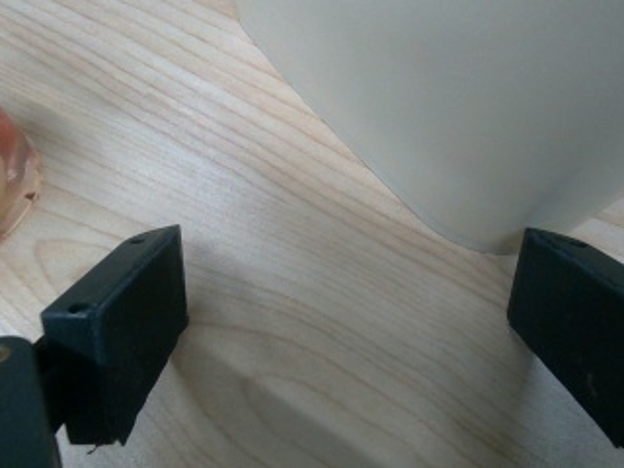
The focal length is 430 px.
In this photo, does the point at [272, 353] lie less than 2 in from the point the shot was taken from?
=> No.
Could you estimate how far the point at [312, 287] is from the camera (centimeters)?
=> ~10.4 cm.
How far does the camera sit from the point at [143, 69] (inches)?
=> ~5.5 in.
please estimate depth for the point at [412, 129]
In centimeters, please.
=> ~9.7 cm.
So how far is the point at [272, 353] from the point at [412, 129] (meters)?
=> ~0.060 m.
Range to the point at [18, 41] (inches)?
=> ~5.7 in.
